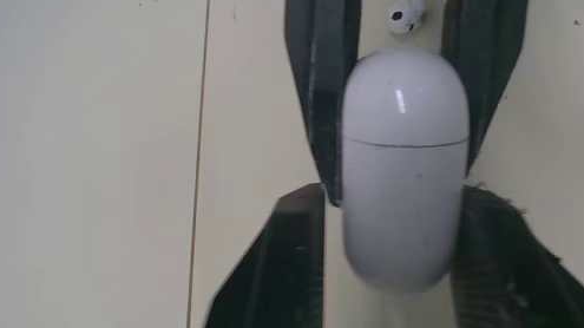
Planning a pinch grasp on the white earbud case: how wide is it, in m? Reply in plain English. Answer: From the image, the width of the white earbud case is estimated at 0.021 meters.
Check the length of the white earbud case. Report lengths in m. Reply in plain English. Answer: The span of the white earbud case along its longest direction is 0.043 meters.
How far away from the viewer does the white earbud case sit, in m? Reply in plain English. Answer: The white earbud case is at a depth of 0.077 meters.
